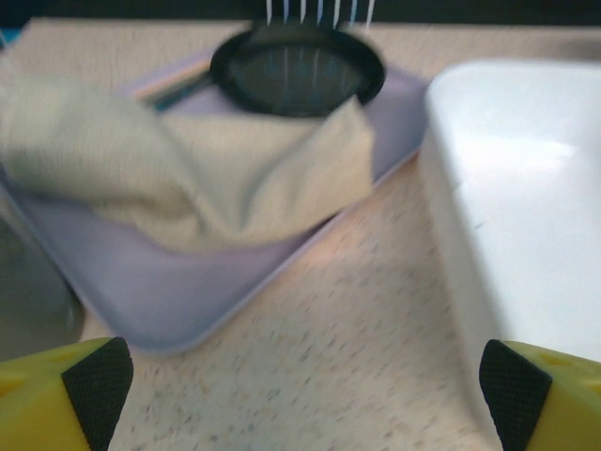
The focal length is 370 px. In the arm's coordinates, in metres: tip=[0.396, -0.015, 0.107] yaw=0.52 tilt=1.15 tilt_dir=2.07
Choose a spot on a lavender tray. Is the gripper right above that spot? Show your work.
Lavender tray: at (188, 301)
Where the gripper would land: (297, 428)
Error right in the image ≈ -0.061 m
Error up in the image ≈ 0.060 m
Image right, in the arm's axes = (cos(yaw), sin(yaw)) = (cos(0.52), sin(0.52)) = (0.868, 0.497)
Image up, in the arm's axes = (-sin(yaw), cos(yaw)) = (-0.497, 0.868)
Move = error right * image right + error up * image up = -0.061 * (0.868, 0.497) + 0.060 * (-0.497, 0.868) = (-0.083, 0.022) m
Target = tip + move = (0.396, -0.015) + (-0.083, 0.022) = (0.313, 0.007) m
Length of the move = sqrt((-0.083)^2 + 0.022^2) = 0.086 m
Lined up (within 0.02 m)? 0.086 >= 0.02, so no
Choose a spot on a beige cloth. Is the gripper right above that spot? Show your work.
Beige cloth: at (235, 178)
Where the gripper would land: (297, 428)
Error right in the image ≈ -0.040 m
Error up in the image ≈ 0.127 m
Image right, in the arm's axes = (cos(yaw), sin(yaw)) = (cos(0.52), sin(0.52)) = (0.868, 0.497)
Image up, in the arm's axes = (-sin(yaw), cos(yaw)) = (-0.497, 0.868)
Move = error right * image right + error up * image up = -0.040 * (0.868, 0.497) + 0.127 * (-0.497, 0.868) = (-0.098, 0.090) m
Target = tip + move = (0.396, -0.015) + (-0.098, 0.090) = (0.298, 0.075) m
Length of the move = sqrt((-0.098)^2 + 0.090^2) = 0.133 m
Lined up (within 0.02 m)? 0.133 >= 0.02, so no
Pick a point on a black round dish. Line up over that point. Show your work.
Black round dish: at (296, 70)
Where the gripper would land: (297, 428)
Error right in the image ≈ -0.007 m
Error up in the image ≈ 0.277 m
Image right, in the arm's axes = (cos(yaw), sin(yaw)) = (cos(0.52), sin(0.52)) = (0.868, 0.497)
Image up, in the arm's axes = (-sin(yaw), cos(yaw)) = (-0.497, 0.868)
Move = error right * image right + error up * image up = -0.007 * (0.868, 0.497) + 0.277 * (-0.497, 0.868) = (-0.144, 0.237) m
Target = tip + move = (0.396, -0.015) + (-0.144, 0.237) = (0.252, 0.222) m
Length of the move = sqrt((-0.144)^2 + 0.237^2) = 0.277 m
Already lined up (within 0.02 m)? 0.277 >= 0.02, so no
